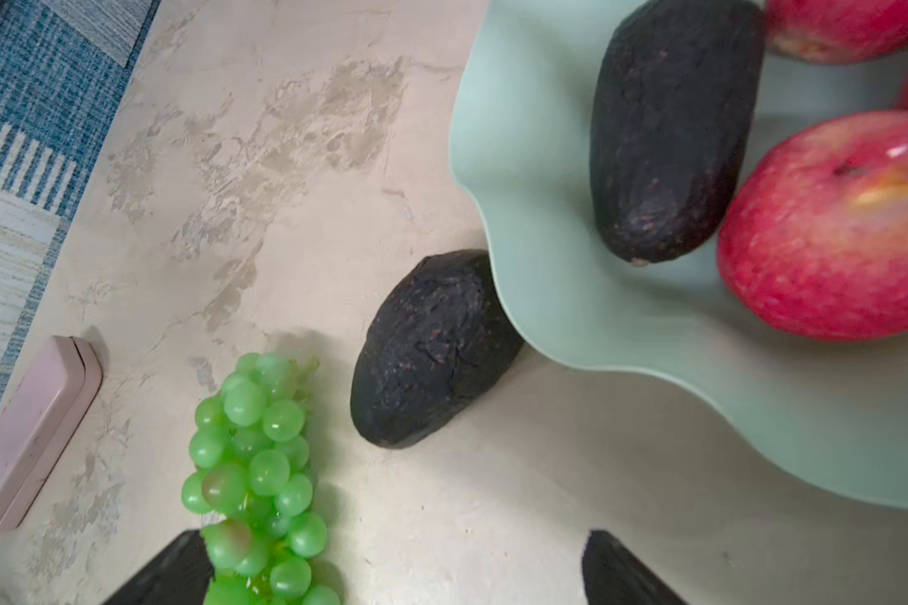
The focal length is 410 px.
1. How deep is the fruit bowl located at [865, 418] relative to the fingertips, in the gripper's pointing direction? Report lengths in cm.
1.3
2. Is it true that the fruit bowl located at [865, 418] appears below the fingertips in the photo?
no
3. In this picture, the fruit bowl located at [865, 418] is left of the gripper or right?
right
